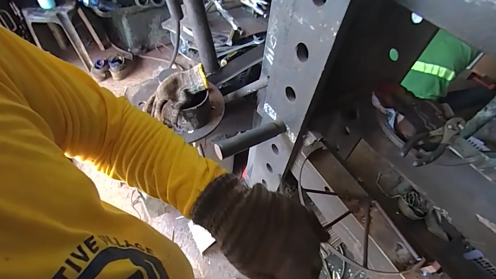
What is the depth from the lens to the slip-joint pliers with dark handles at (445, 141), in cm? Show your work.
Edge pixels: (400, 155), (465, 122)
Actual size across the view ≈ 14.6 cm
Apparent size = √((465 - 400)² + (155 - 122)²) = 73 px
Focal length ≈ 260 px
Distance from the camera = focal length · actual size / apparent size = 260 · 14.6 / 73 = 52.0 cm
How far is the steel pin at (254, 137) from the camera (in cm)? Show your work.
Edge pixels: (215, 152), (284, 124)
Actual size across the view ≈ 16.1 cm
Apparent size = √((284 - 215)² + (152 - 124)²) = 74 px
Distance from the camera = focal length · actual size / apparent size = 260 · 16.1 / 74 = 56.6 cm
